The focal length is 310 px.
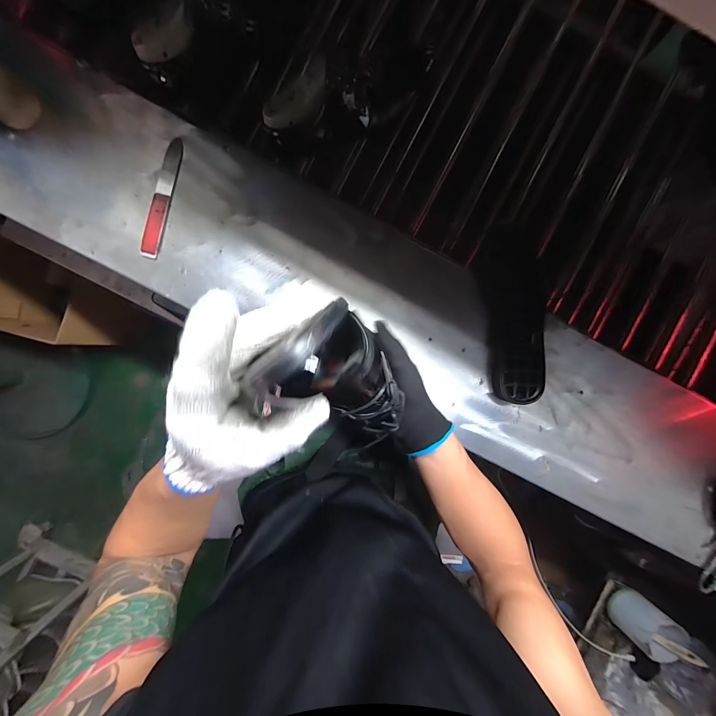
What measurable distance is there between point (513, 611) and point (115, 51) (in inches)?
34.55

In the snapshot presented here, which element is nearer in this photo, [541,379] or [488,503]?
[488,503]

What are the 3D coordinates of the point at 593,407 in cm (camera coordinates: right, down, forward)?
(35.5, 7.4, 46.7)

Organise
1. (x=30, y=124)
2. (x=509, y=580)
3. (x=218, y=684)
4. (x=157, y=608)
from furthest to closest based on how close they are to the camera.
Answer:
(x=30, y=124) → (x=509, y=580) → (x=157, y=608) → (x=218, y=684)

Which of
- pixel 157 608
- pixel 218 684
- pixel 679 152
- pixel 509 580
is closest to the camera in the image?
pixel 218 684

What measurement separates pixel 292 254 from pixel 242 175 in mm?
127

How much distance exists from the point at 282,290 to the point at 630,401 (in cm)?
53.8

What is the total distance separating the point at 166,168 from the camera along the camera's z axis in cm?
43.1

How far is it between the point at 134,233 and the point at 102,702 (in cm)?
48.0

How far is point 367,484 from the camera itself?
0.447 metres

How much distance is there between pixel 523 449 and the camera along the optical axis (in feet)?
1.540

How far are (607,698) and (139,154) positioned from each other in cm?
134.2

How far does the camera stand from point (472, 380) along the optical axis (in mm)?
459

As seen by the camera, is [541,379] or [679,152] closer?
[541,379]

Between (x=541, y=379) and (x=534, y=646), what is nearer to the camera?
(x=534, y=646)

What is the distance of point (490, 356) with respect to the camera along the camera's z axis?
45.8 centimetres

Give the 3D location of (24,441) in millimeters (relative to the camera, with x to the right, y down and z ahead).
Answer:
(-1230, 307, 1146)

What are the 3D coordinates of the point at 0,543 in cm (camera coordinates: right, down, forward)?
(-123.9, 64.4, 107.6)

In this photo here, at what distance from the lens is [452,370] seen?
45.8 centimetres

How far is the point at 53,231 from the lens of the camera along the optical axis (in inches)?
16.71

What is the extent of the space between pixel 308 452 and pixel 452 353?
0.271m

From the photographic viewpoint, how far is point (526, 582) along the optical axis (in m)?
0.346

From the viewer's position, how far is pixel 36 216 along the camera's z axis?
1.383 ft
